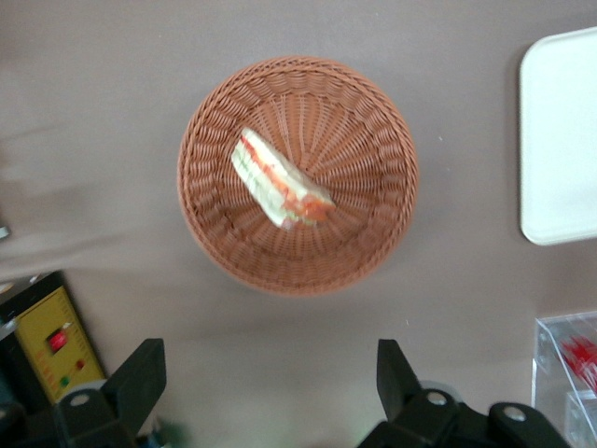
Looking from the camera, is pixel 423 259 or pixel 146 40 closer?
pixel 146 40

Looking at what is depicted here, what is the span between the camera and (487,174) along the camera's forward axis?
19.02 inches

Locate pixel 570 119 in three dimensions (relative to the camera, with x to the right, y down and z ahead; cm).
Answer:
(34.4, -13.9, 45.9)

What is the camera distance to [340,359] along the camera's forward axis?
573mm

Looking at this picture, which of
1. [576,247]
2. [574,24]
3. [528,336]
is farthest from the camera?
[528,336]

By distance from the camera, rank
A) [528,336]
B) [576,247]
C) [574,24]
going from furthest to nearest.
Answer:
[528,336] > [576,247] > [574,24]

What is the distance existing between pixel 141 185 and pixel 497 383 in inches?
24.63

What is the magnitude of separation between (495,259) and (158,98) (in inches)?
20.21

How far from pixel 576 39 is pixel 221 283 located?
0.554 m

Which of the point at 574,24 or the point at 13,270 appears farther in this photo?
the point at 13,270

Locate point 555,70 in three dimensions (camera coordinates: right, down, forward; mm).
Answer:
(313, -195, 442)

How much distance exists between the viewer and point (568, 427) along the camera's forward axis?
0.568 metres

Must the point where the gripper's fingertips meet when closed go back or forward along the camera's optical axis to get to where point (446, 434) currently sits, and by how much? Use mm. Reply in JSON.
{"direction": "back", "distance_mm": 73}

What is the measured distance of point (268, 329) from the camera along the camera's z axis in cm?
56.0

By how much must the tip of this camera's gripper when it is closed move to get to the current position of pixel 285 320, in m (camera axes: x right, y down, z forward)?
(-0.011, 0.088, 0.391)

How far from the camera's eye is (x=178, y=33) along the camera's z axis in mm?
441

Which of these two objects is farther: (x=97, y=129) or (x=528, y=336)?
(x=528, y=336)

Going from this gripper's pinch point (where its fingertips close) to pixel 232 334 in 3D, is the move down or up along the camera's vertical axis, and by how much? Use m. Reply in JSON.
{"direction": "down", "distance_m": 0.112}

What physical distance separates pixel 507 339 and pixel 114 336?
616 mm

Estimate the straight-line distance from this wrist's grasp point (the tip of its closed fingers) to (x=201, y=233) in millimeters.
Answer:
320

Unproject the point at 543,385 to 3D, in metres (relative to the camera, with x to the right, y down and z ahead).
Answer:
(0.390, 0.253, 0.579)

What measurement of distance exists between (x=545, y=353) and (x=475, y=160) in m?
0.333

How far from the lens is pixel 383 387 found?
135 mm

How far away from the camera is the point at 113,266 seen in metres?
0.533

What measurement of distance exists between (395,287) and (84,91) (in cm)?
49.9

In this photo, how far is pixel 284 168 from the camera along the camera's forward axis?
1.296 feet

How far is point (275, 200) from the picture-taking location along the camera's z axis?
1.233 feet
